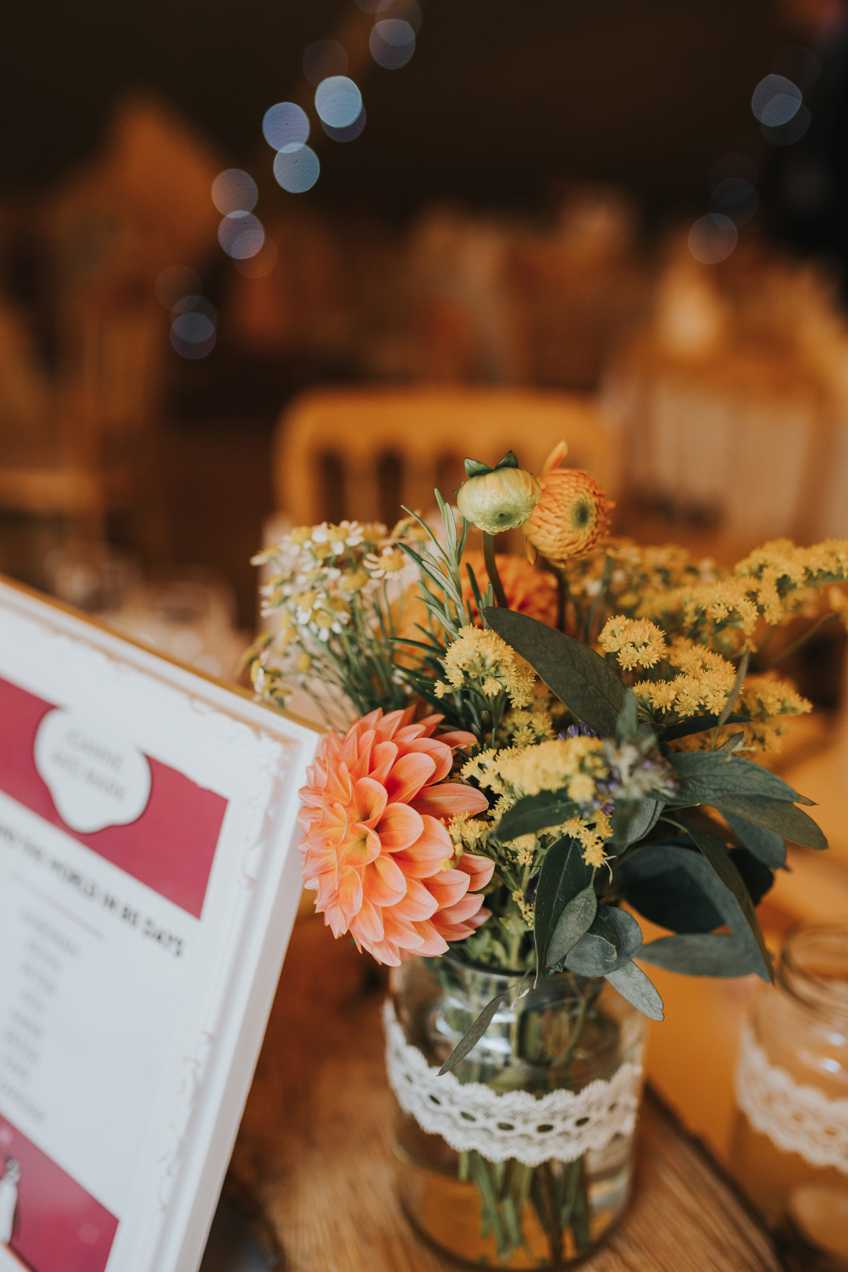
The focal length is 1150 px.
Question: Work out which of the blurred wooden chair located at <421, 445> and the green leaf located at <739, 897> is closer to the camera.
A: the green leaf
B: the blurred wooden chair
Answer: A

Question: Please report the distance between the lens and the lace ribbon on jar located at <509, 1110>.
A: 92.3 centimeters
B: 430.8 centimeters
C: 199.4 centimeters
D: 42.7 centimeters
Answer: D

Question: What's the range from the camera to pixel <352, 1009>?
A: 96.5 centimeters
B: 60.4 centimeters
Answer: B

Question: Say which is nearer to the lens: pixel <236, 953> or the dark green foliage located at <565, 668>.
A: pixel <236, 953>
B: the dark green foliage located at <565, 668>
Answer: B

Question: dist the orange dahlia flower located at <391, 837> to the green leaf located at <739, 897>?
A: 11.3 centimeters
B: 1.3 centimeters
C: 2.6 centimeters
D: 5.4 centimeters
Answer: A

